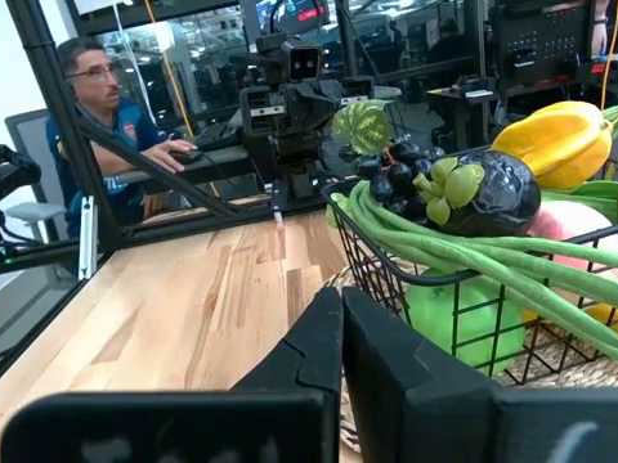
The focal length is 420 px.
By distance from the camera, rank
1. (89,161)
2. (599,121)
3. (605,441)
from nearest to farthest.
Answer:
1. (605,441)
2. (599,121)
3. (89,161)

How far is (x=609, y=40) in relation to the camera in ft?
7.085

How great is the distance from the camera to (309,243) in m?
0.608

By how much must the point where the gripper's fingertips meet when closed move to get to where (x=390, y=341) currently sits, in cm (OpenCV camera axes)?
(0.5, 0.1, -3.6)

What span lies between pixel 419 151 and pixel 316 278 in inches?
9.06

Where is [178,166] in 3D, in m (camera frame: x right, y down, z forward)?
(-0.328, -0.164, 1.044)

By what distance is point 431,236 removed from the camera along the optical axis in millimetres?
259

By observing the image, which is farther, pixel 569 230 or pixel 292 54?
pixel 292 54

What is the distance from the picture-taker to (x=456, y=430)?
44mm

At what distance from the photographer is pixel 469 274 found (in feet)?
0.763

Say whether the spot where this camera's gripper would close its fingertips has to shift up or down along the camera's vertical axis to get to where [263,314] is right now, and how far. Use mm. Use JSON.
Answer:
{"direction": "down", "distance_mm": 72}

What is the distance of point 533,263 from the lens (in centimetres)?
22.4

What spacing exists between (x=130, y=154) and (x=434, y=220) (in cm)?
57.8

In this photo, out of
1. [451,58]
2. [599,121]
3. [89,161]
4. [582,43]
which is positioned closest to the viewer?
[599,121]

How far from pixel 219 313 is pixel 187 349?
64 millimetres

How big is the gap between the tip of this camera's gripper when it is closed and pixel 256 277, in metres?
0.438

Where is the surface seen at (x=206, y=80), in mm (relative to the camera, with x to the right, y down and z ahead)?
(-839, -1241, 3402)

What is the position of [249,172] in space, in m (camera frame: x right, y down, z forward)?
(-0.155, -0.152, 1.083)

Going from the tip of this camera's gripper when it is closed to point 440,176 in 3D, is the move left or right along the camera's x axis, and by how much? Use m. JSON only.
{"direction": "right", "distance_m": 0.069}

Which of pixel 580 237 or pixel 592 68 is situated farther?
pixel 592 68

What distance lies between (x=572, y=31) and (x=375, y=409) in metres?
2.547

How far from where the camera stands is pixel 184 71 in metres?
3.384

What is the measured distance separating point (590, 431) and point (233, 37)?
3.656 m

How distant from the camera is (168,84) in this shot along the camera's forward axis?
11.194ft

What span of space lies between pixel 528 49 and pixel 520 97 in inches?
15.90

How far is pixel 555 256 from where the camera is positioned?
23.8cm
